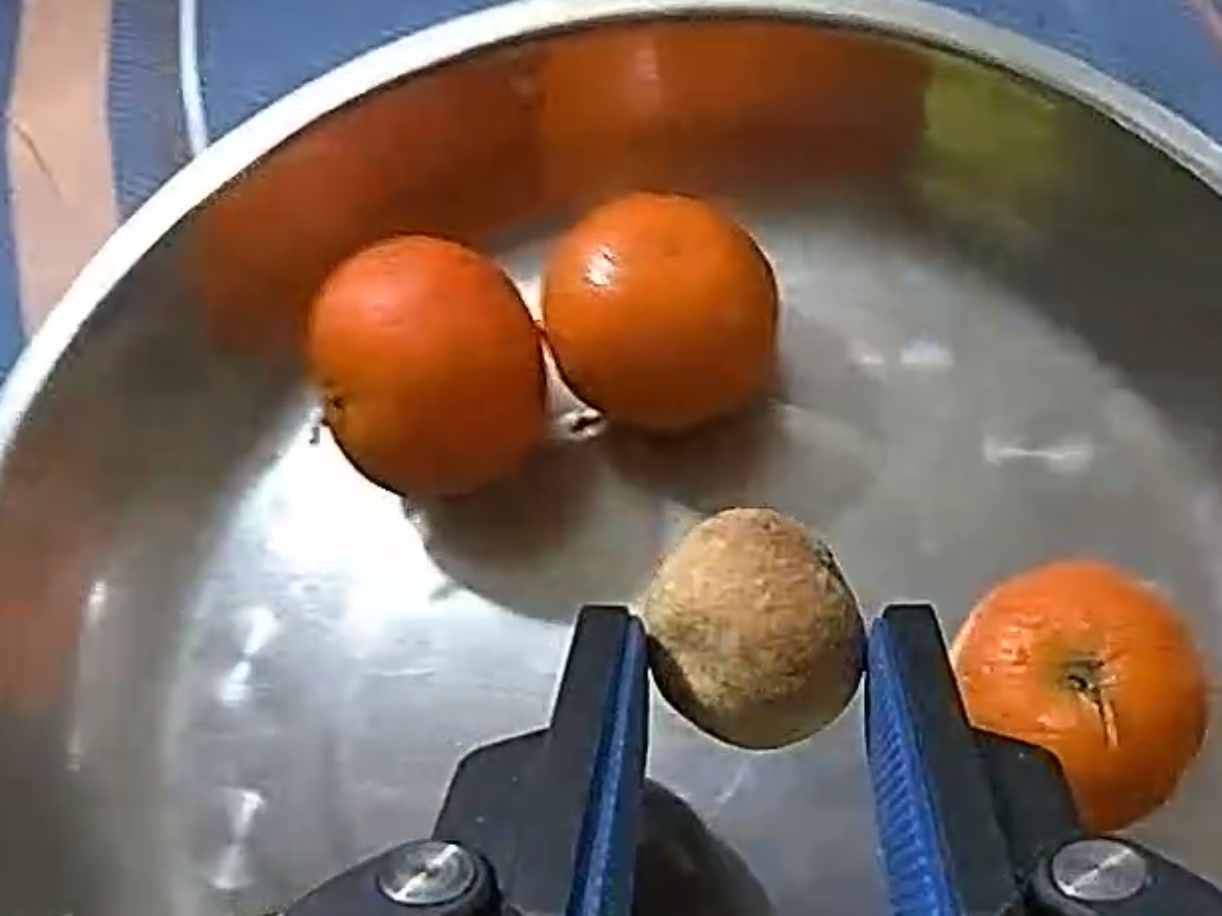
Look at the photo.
For the log: distance between the small brown fruit at pixel 752,618 and the metal bowl at pixel 211,672? Use a full sentence.
Answer:
The segment joining the small brown fruit at pixel 752,618 and the metal bowl at pixel 211,672 has a length of 114 mm.
In this image, is the small brown fruit at pixel 752,618 narrower than 10 mm? (yes/no)
Answer:
No.
Which is the far one, the small brown fruit at pixel 752,618 or the metal bowl? Use a full sentence.
Answer:
From the camera's viewpoint, the farther of the small brown fruit at pixel 752,618 and the metal bowl is the metal bowl.
